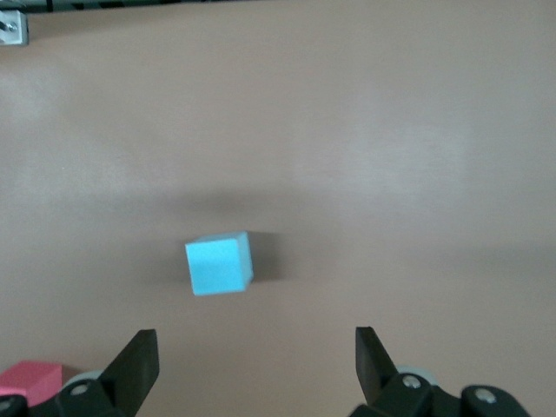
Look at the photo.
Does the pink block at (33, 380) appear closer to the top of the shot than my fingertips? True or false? False.
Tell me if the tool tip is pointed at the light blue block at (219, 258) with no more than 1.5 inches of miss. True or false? false
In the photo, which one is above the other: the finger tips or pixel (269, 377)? In the photo, the finger tips are above pixel (269, 377).
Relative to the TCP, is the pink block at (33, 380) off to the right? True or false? false
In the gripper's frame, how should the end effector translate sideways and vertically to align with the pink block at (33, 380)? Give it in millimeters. It's 302 millimeters left and 187 millimeters down.
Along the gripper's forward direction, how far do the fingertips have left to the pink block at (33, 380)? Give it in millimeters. 245 millimeters more.
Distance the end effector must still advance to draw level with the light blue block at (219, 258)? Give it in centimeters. Roughly 21.0 centimeters ahead of the tips.
